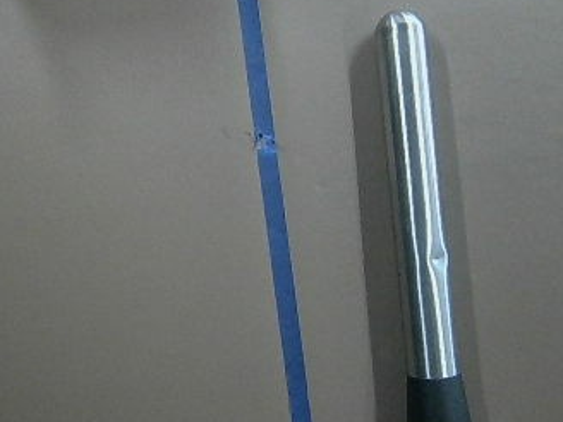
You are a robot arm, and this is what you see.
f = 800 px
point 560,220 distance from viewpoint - 40 cm
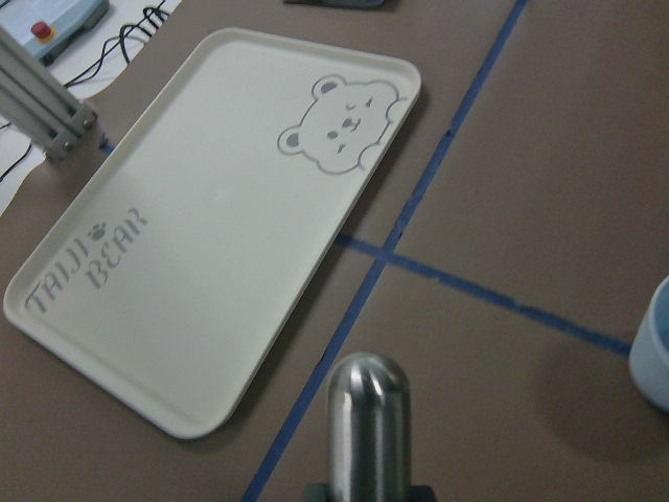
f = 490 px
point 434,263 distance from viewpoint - 36 cm
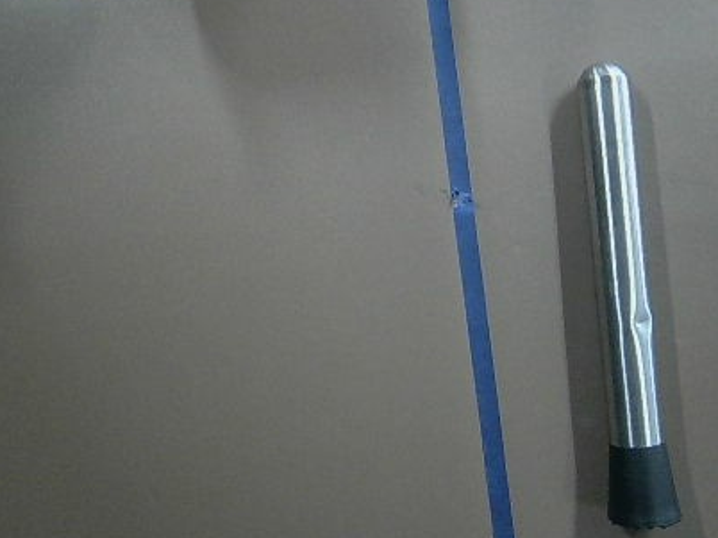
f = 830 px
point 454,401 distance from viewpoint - 39 cm
